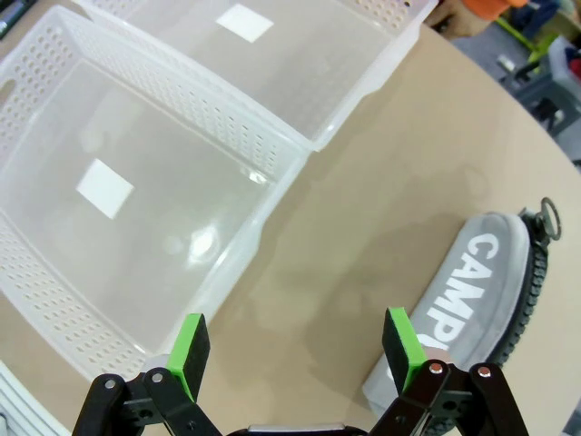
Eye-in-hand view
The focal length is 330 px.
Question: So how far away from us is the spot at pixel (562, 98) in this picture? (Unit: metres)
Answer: About 0.975 m.

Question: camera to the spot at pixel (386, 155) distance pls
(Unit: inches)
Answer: About 11.4 in.

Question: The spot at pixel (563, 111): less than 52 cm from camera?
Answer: No.

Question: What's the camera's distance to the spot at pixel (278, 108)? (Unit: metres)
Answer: About 0.282 m.

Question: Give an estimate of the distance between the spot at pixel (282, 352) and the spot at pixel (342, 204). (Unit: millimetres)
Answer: About 136 mm.

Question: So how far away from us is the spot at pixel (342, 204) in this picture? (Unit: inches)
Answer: About 11.0 in.

